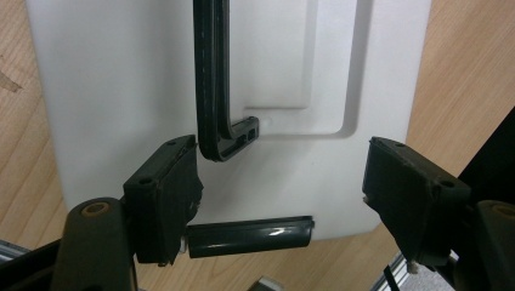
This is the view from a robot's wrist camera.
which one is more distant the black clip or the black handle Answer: The black clip
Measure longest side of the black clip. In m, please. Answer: About 0.070 m
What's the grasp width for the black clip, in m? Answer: About 0.018 m
